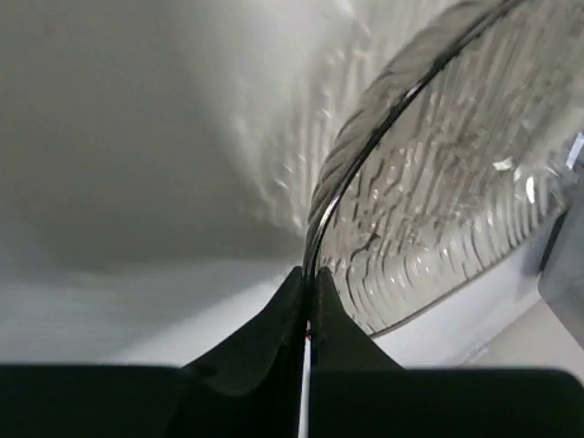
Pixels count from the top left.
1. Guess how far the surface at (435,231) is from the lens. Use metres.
0.192 metres from the camera.
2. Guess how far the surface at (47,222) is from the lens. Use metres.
0.087 metres from the camera.
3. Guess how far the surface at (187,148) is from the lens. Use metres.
0.093 metres from the camera.
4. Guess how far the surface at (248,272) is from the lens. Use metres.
0.144 metres from the camera.
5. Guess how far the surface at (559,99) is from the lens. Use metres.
0.176 metres from the camera.
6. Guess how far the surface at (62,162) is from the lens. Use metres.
0.080 metres from the camera.
